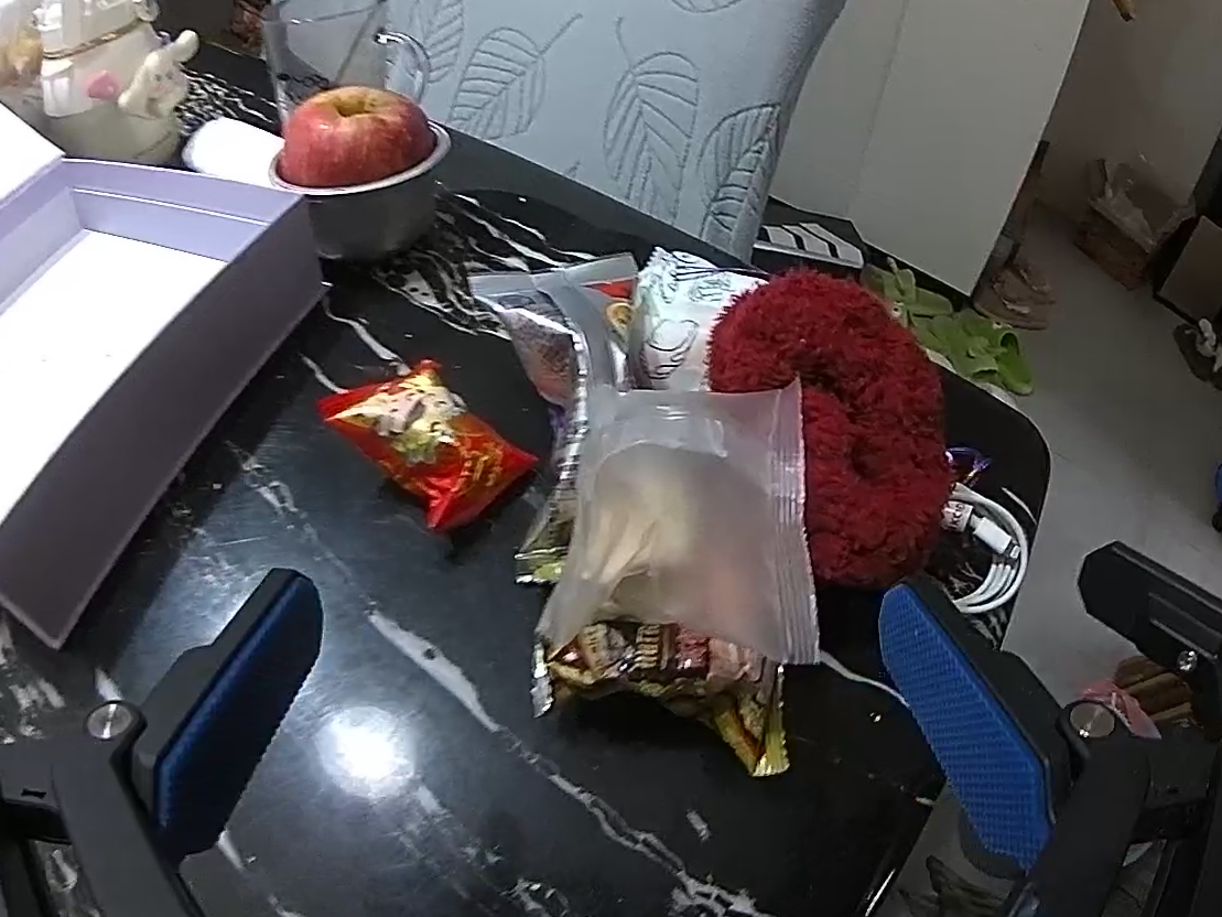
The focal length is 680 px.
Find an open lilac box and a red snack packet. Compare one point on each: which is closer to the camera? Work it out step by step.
Open lilac box: at (46, 338), depth: about 28.4 cm
Red snack packet: at (432, 438), depth: about 22.9 cm
Depths: 22.9 < 28.4
Closer: red snack packet
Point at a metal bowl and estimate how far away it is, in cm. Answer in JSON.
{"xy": [374, 225], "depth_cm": 32.1}
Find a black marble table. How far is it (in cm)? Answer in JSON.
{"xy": [399, 746], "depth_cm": 18.3}
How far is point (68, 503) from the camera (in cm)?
18.4
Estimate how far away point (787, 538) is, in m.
0.167
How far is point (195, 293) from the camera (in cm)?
23.6
